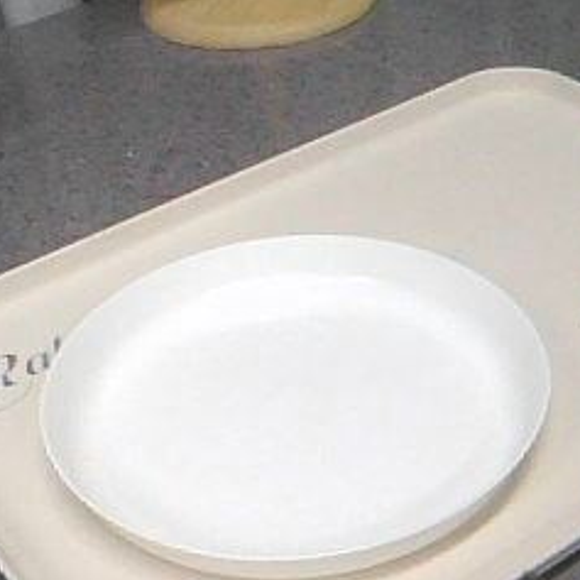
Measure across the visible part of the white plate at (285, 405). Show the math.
True size ≈ 18.0 cm
Opposite edges: (42, 406), (544, 406)
Size in the image = 544 - 42 = 502 px
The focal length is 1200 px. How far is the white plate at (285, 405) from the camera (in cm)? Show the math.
Distance = focal length · true size / size in the image = 1200 · 18.0 / 502 = 43.0 cm
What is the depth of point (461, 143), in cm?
59.6
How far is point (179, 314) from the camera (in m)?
0.491
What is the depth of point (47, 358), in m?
0.491
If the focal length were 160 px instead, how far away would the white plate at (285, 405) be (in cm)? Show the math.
Distance = focal length · true size / size in the image = 160 · 18.0 / 502 = 5.7 cm
